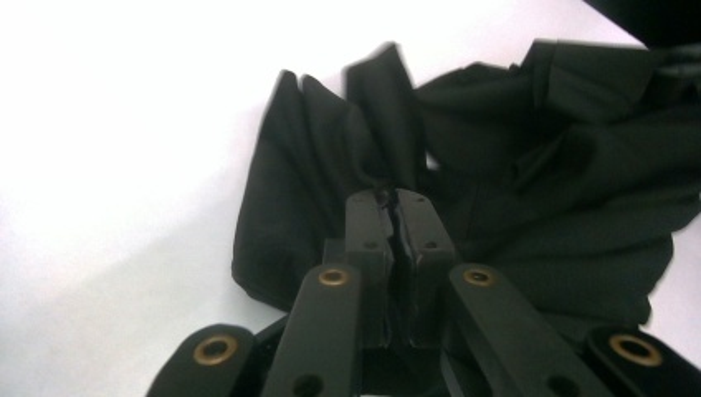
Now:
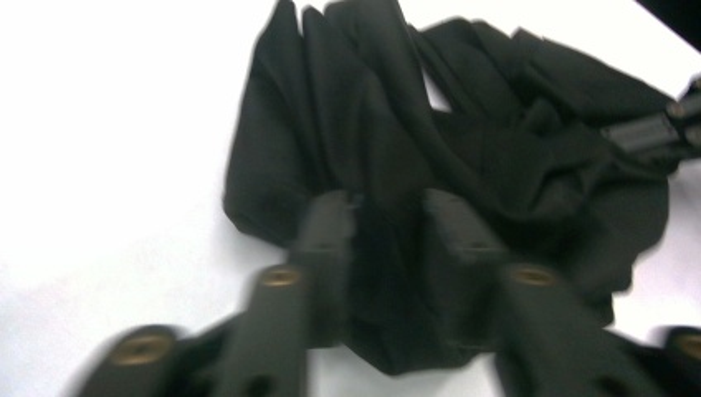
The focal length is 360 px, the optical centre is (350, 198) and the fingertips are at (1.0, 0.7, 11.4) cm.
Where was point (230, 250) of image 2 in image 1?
[240, 316]
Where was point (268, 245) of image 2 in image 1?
[274, 310]
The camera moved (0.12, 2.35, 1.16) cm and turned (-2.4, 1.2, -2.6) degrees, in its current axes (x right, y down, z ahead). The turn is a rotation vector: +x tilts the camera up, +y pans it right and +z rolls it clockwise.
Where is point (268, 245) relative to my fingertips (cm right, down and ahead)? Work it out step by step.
Match in image 1: (274, 310)
Lens distortion: small
Without the rotation = (274, 310) rotated by (2.4, -1.2, 2.6) degrees = (262, 290)
Disparity in y = 290 - 245 = 45 px
Pixels from centre = 290 - 198 = 92 px
Depth = (focal length · move down - pixels from centre · move ahead) / disparity = (360 · 2.35 - 92 · 1.16) / 45 = (846 - 106.72) / 45 = 739.28 / 45 = 16.4 cm
Right of the camera = (x - centre x) · depth / focal length = (268 - 350) · 16.4 / 360 = -3.7 cm
Down from the camera = (y - centre y) · depth / focal length = (245 - 198) · 16.4 / 360 = 2.1 cm
From the fingertips = (right, down, depth) - fingertips = (-3.7, 2.1, 16.4) - (1.0, 0.7, 11.4) = (-4.7, 1.4, 5.0) cm
Between the fingers? no
